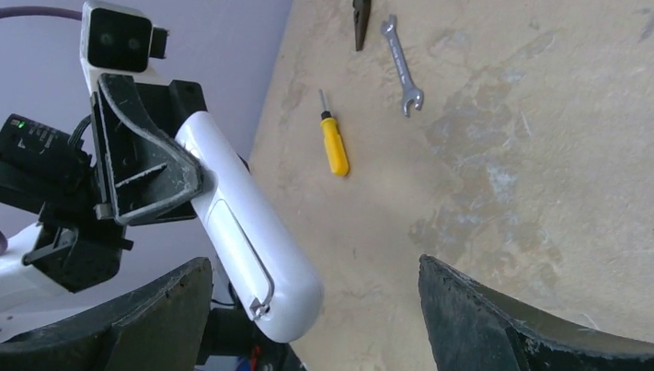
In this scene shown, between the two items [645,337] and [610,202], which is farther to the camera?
[610,202]

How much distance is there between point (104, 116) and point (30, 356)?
236mm

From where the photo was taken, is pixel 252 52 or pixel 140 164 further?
pixel 252 52

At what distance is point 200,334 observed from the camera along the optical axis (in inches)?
5.21

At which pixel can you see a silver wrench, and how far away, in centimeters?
(402, 64), 38.6 centimeters

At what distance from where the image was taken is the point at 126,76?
0.267 m

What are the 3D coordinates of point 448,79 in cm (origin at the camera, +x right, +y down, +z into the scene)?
(9.9, -8.6, 32.9)

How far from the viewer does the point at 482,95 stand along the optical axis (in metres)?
0.294

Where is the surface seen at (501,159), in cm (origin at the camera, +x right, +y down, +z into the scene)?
(11.5, -1.7, 26.6)

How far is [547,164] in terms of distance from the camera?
0.237 meters

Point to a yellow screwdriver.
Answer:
[334,143]

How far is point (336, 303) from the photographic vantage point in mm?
398

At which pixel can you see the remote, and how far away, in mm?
[247, 223], 190 mm

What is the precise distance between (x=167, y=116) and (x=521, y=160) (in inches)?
9.54

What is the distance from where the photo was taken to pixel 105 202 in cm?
25.8

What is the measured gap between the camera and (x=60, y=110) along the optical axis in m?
0.653

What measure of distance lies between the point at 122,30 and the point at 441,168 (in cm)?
25.5

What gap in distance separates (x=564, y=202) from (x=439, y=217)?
0.094m

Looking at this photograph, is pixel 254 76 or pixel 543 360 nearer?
pixel 543 360

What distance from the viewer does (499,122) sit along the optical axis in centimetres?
27.4
